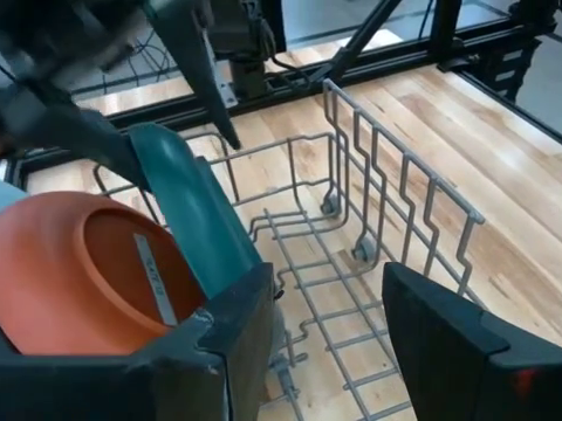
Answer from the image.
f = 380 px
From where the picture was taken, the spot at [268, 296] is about 0.08 m away.
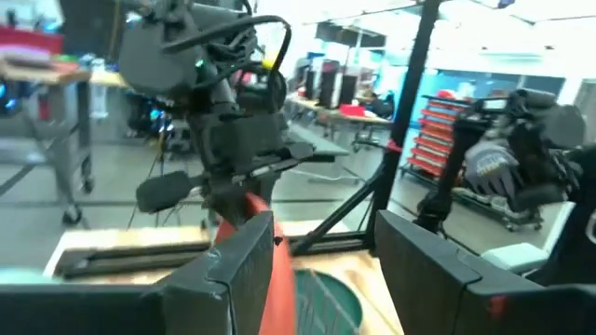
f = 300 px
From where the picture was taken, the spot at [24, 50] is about 1.73 m away.
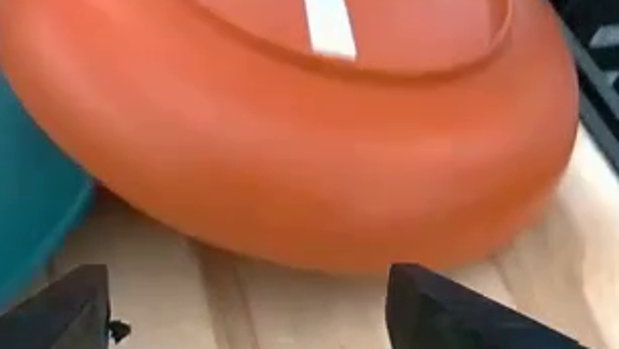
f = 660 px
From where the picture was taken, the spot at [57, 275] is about 0.18 m away.
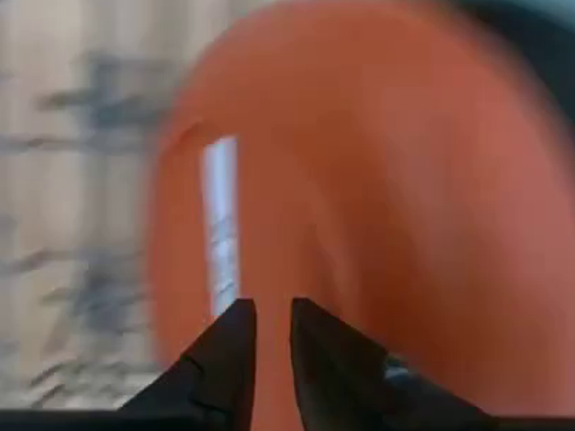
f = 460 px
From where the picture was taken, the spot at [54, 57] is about 0.23 m away.
